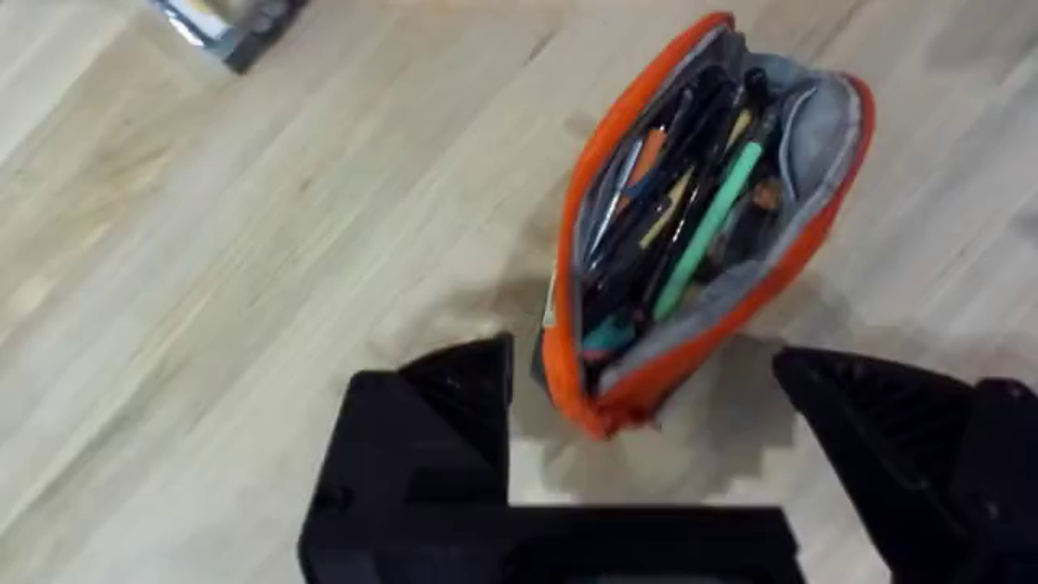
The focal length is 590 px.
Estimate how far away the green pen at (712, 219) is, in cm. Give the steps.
Physical span ~ 12.9 cm
Endpoints: (657, 321), (774, 109)
Span in the image = sqrt((774 - 657)**2 + (321 - 109)**2) = 242 px
Distance = focal length * physical span / span in the image = 590 * 12.9 / 242 = 31.5 cm
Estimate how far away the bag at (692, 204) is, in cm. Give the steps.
Physical span ~ 21.4 cm
Endpoints: (548, 389), (801, 66)
Span in the image = sqrt((801 - 548)**2 + (389 - 66)**2) = 410 px
Distance = focal length * physical span / span in the image = 590 * 21.4 / 410 = 30.8 cm
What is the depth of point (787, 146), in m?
0.297
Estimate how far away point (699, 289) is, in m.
0.318
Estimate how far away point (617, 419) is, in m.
0.287
